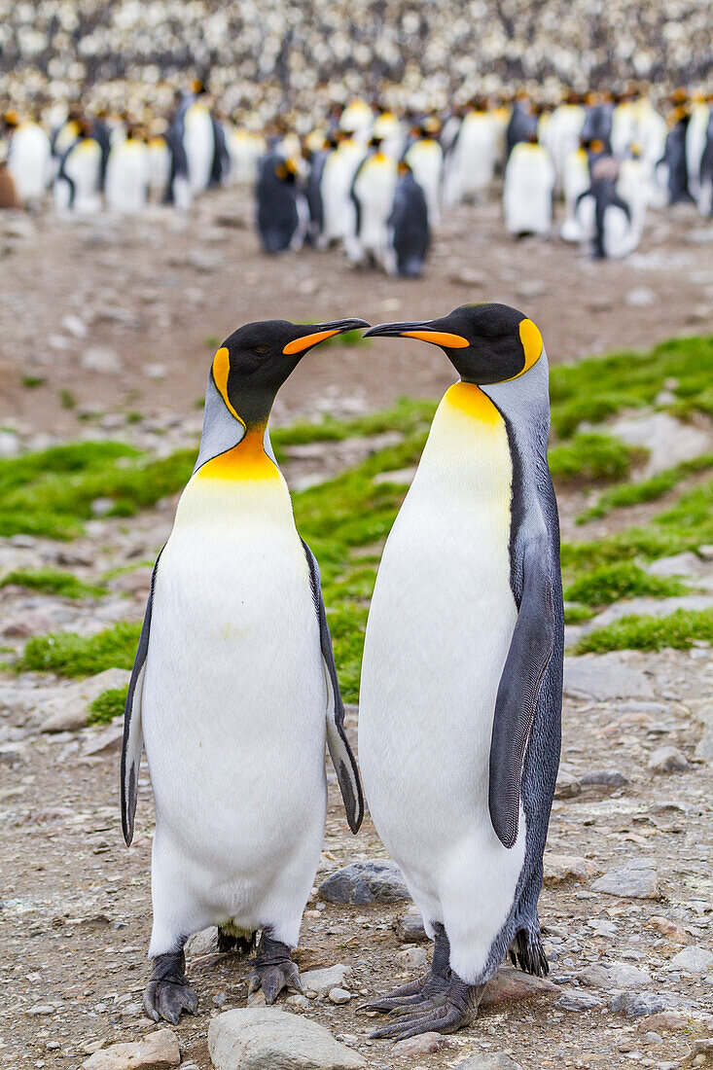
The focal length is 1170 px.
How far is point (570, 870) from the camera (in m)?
3.502
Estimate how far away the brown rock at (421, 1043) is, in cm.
263.9
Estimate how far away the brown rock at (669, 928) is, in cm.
315.8
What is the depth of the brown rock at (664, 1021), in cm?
269.7
